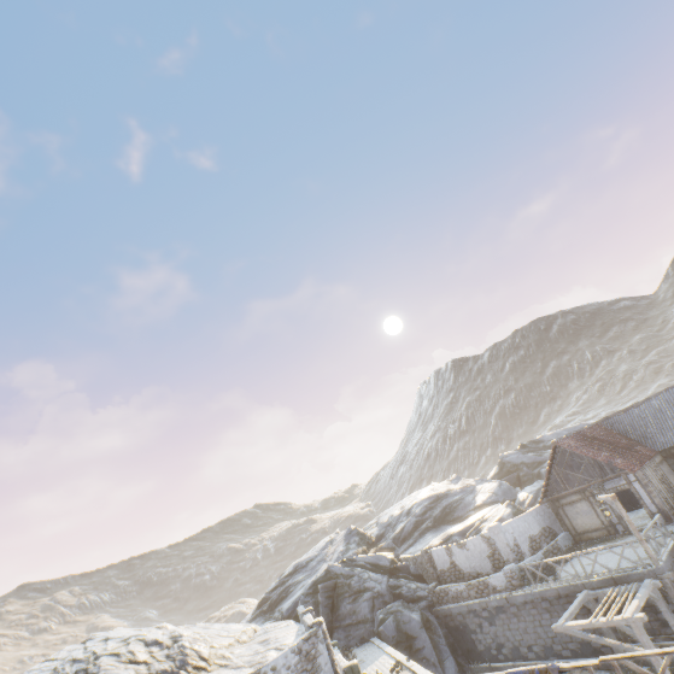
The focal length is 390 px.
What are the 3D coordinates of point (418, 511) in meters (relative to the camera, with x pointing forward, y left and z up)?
(36.82, -8.13, -17.16)

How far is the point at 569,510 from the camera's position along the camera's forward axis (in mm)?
23115

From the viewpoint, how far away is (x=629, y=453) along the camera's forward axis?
22.2 meters

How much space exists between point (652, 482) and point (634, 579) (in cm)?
723

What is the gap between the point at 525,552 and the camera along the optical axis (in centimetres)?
2170

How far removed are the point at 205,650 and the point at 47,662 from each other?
8458mm

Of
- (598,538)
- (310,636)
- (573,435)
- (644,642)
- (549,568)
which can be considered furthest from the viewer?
(573,435)

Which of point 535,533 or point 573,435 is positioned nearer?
point 535,533

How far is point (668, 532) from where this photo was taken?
1703cm

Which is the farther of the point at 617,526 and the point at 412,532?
the point at 412,532

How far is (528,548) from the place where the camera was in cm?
2198

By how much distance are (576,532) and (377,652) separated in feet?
45.2

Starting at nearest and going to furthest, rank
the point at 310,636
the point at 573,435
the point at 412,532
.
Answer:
the point at 310,636
the point at 573,435
the point at 412,532

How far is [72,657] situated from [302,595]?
45.3 feet

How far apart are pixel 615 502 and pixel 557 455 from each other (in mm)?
7405

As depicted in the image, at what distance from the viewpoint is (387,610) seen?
23.6 m

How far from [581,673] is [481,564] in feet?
21.6

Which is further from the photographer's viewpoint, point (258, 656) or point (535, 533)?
point (535, 533)

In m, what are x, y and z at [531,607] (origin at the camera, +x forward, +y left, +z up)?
(19.13, -10.11, -14.04)

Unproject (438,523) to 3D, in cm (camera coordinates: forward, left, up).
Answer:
(3516, -959, -1757)

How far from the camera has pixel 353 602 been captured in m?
25.2

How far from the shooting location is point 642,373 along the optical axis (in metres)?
75.0

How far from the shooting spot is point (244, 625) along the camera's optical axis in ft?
94.0
